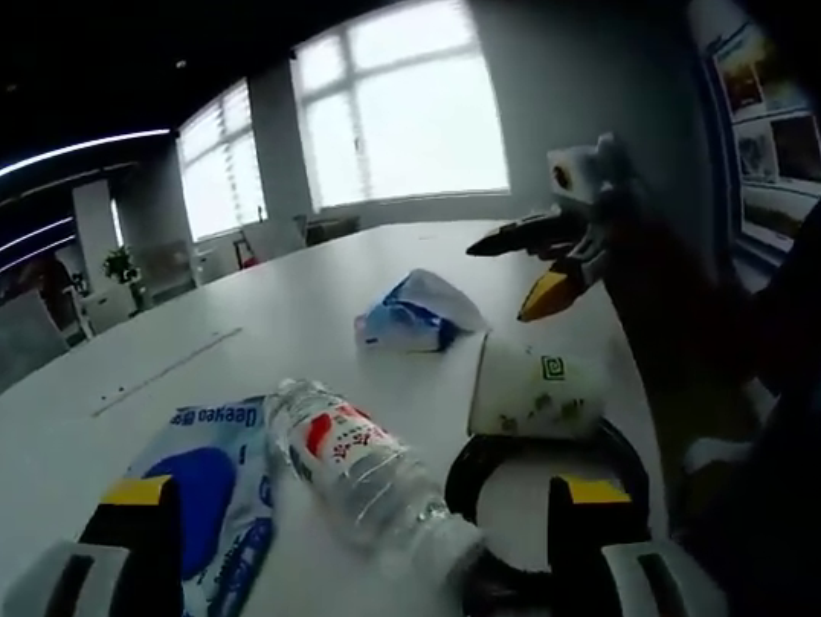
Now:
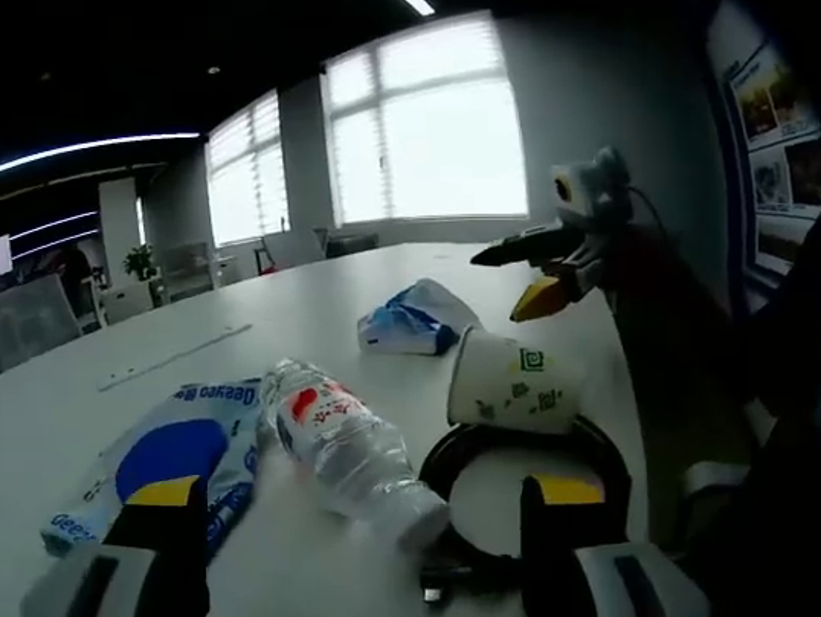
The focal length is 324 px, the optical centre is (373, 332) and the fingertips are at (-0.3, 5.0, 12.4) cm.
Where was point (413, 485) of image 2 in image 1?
[447, 517]
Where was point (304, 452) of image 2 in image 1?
[326, 489]
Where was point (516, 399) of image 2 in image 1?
[539, 410]
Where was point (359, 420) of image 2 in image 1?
[384, 453]
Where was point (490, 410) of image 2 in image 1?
[513, 422]
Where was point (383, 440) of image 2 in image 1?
[406, 462]
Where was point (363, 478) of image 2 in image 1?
[388, 505]
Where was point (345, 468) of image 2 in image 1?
[367, 495]
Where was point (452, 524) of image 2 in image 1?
[487, 549]
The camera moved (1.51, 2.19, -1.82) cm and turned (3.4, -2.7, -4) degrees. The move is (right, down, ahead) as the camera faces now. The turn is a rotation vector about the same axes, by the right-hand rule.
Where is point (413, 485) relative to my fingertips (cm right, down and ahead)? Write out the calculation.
In image 1: (447, 517)
Lens distortion: too large to triangulate
Estimated depth ~ 13.3 cm
Right of the camera ~ 1.8 cm
Down from the camera ~ 6.8 cm
From the fingertips = (right, down, depth) - fingertips = (1.8, 6.8, 13.3) - (-0.3, 5.0, 12.4) = (2.1, 1.8, 0.9) cm
Would the fingertips close on that exact spot? maybe
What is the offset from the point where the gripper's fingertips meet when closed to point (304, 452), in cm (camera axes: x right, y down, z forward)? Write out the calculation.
In image 1: (326, 489)
Lens distortion: too large to triangulate
Estimated depth ~ 16.0 cm
Right of the camera ~ -3.7 cm
Down from the camera ~ 6.4 cm
From the fingertips = (right, down, depth) - fingertips = (-3.7, 6.4, 16.0) - (-0.3, 5.0, 12.4) = (-3.4, 1.4, 3.6) cm
Would the fingertips close on that exact spot? no
